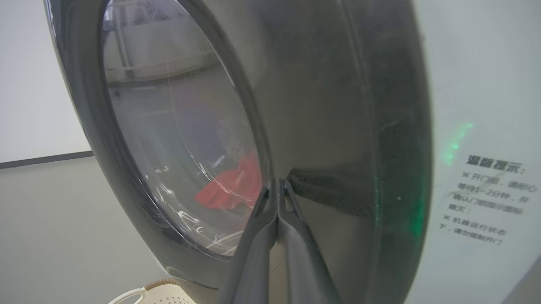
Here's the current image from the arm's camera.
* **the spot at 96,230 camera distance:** 72.5cm
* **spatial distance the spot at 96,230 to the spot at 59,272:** 17.4cm
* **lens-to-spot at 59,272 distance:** 56.6cm
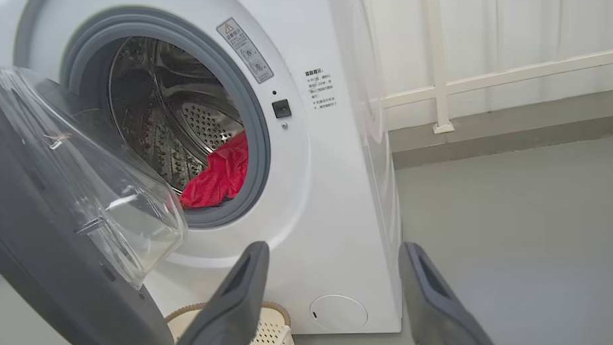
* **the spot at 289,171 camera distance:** 46.8cm
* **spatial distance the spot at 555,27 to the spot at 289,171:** 101.1cm
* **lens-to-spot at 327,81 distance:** 38.0cm
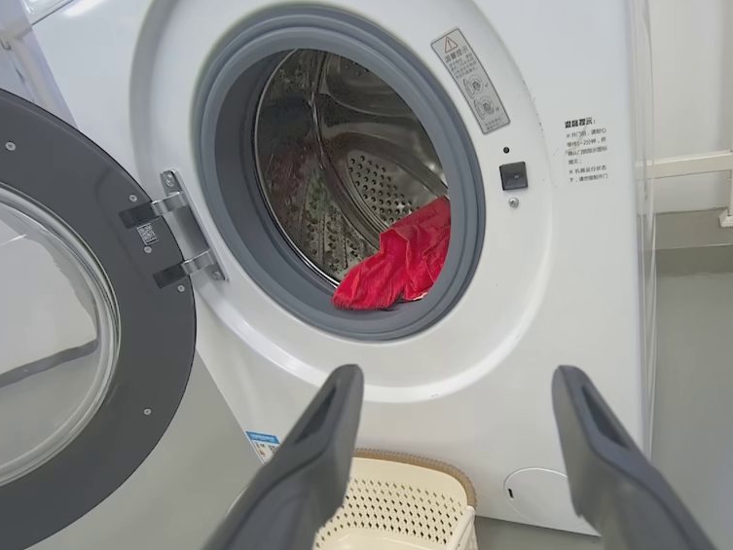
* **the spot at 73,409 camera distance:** 50.8cm
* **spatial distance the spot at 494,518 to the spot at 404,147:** 54.2cm
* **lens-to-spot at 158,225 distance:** 56.0cm
